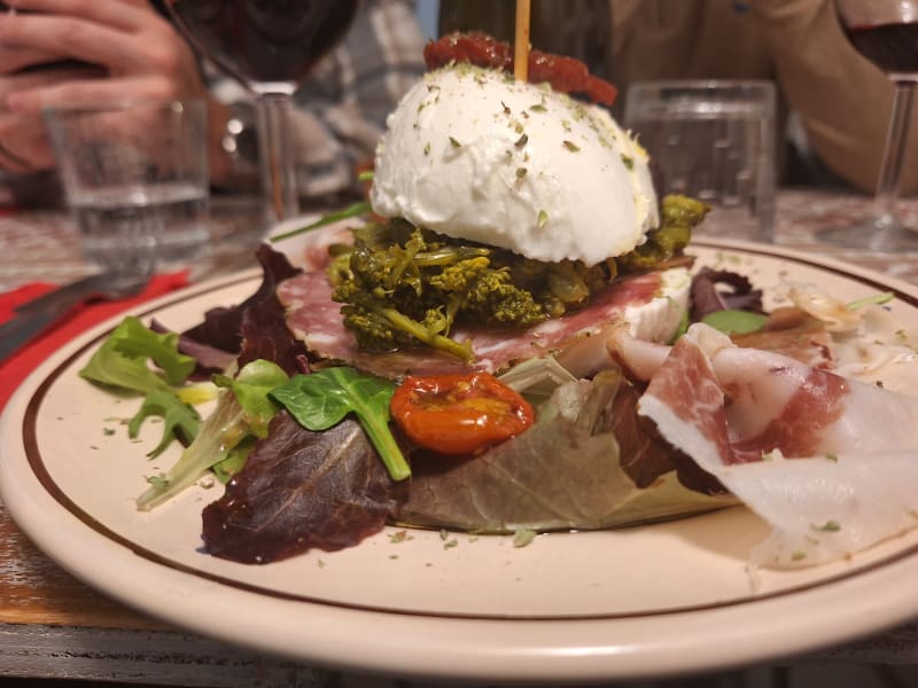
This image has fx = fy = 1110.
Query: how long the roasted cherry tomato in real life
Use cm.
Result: 3.8 cm
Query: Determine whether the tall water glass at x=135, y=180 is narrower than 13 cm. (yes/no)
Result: yes
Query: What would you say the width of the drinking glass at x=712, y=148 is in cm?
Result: 7.4 cm
